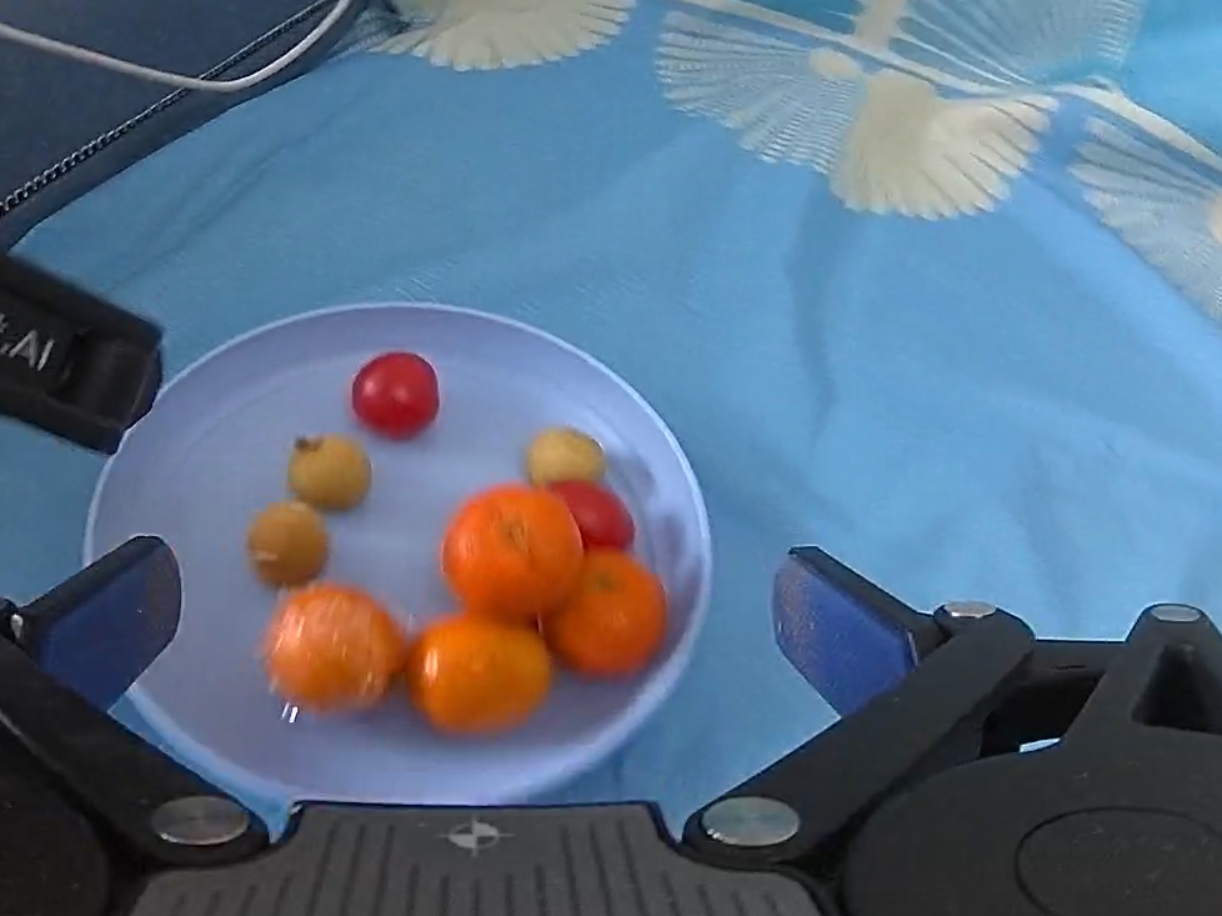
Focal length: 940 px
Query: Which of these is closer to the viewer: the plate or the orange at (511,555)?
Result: The orange.
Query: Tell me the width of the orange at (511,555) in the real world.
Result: 3.8cm.
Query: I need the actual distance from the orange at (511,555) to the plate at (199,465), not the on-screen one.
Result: 12.5cm.
